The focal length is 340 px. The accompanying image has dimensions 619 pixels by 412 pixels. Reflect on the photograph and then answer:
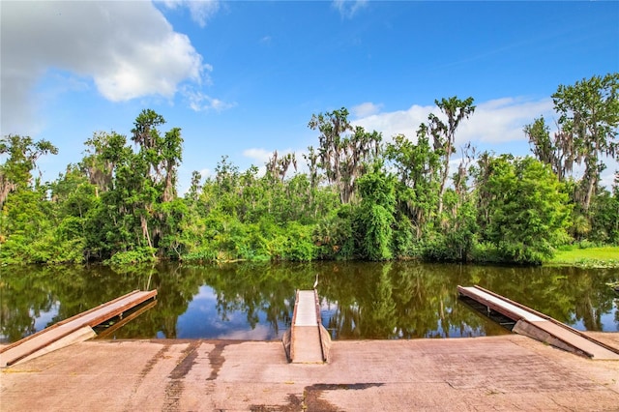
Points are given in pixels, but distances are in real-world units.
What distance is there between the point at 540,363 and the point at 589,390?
1.25 m

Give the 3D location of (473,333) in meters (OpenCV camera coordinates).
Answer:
(5.36, 4.16, 11.12)

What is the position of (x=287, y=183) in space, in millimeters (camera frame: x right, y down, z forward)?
(-2608, -2724, 40781)

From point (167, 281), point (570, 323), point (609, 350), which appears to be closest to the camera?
point (609, 350)

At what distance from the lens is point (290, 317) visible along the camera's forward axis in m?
12.8

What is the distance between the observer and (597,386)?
6.47 meters

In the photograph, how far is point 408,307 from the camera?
47.0ft

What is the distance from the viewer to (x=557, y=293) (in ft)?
51.2

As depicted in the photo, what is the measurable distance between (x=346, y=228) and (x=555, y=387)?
21395 millimetres

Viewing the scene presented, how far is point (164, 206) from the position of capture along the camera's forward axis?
2697 centimetres

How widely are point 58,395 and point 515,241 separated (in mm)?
24584

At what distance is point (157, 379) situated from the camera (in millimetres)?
6941

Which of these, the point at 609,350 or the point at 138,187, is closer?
the point at 609,350

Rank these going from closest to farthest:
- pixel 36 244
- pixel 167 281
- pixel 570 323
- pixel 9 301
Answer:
pixel 570 323, pixel 9 301, pixel 167 281, pixel 36 244

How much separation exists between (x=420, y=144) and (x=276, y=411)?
26.8m

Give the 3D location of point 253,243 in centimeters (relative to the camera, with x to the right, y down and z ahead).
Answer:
(-473, 317, 2894)

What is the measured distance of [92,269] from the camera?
78.2 feet

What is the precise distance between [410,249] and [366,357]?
20.4m

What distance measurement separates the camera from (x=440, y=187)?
99.6 feet

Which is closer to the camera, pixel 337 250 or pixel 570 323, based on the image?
pixel 570 323

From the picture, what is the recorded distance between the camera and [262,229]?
30.8 metres

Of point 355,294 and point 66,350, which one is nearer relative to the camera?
point 66,350

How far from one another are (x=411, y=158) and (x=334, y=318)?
1911cm
